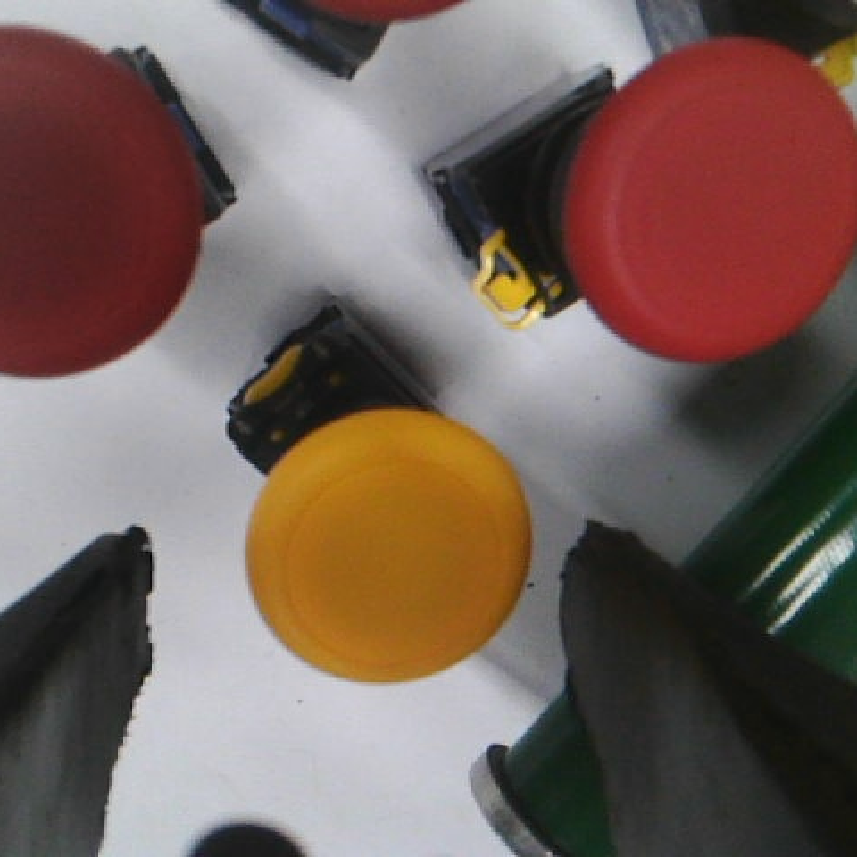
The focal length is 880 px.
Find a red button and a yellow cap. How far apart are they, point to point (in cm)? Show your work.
Red button: at (25, 195), depth ≈ 9.7 cm
Yellow cap: at (390, 536), depth ≈ 11.5 cm
Difference in the image plane ≈ 5.7 cm
Depth difference = 11.5 − 9.7 = 1.8 cm
Total distance = √(difference in the image plane² + depth difference²) = √(5.7² + 1.8²) = 6.0 cm
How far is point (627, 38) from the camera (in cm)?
17.4
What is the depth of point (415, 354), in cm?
18.7
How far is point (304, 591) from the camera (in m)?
0.115
